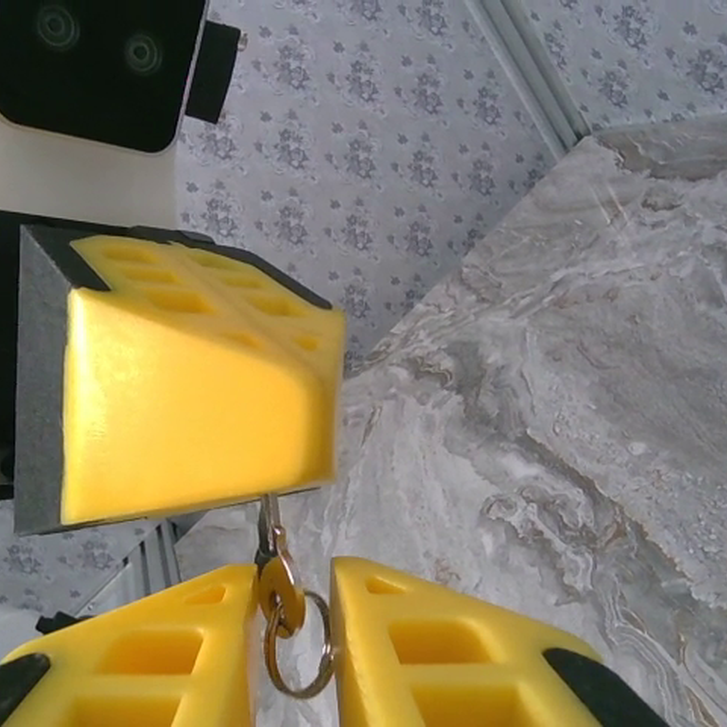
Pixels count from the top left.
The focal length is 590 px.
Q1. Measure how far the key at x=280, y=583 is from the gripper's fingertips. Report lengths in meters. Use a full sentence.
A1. The separation between the fingertips and the key at x=280, y=583 measures 0.006 meters.

